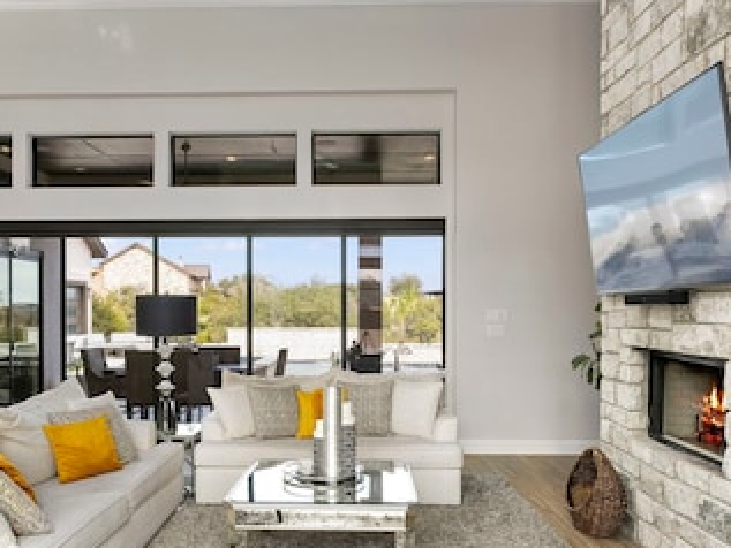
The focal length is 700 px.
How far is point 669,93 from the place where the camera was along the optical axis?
3.69 metres

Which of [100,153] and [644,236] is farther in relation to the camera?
[100,153]

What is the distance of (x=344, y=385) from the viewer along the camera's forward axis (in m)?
5.14

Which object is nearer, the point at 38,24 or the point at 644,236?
the point at 644,236

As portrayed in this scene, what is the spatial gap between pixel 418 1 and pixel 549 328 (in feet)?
10.5

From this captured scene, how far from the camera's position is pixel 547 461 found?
6064 millimetres

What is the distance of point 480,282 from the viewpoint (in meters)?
6.49

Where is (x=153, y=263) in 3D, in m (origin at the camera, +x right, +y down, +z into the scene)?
(-2.09, -0.09, 6.74)

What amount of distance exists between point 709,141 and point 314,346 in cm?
445

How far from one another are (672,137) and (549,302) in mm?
3295

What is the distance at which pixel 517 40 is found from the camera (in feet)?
21.5

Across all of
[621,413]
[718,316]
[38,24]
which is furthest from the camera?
[38,24]

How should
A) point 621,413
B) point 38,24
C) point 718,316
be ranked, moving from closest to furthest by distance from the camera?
point 718,316 < point 621,413 < point 38,24

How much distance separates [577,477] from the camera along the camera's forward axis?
440 centimetres

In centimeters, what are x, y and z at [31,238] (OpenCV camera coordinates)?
(-329, -34, 672)

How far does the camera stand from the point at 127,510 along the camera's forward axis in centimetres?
344

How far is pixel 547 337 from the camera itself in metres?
6.50

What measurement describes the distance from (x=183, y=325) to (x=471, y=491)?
259 centimetres

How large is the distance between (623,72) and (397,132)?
2610mm

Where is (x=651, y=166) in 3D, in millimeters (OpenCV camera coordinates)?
(1396, -517, 3534)

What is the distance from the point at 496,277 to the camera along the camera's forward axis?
650 cm

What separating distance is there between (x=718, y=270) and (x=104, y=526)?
296 centimetres
